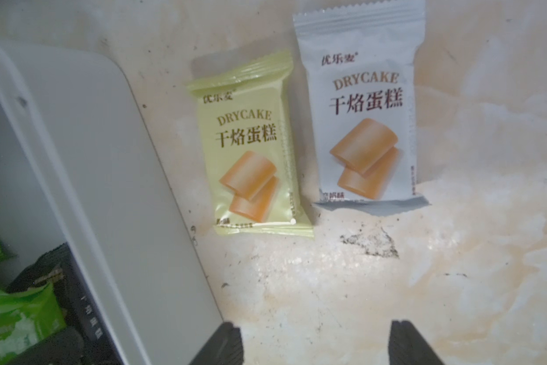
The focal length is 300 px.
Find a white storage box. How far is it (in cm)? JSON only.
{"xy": [31, 113], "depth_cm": 11.3}
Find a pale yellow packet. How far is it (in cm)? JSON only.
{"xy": [242, 99], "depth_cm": 13.6}
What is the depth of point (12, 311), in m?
0.16
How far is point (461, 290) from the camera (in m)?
0.15
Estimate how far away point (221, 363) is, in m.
0.07
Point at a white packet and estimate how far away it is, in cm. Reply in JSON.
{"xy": [359, 42], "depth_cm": 12.5}
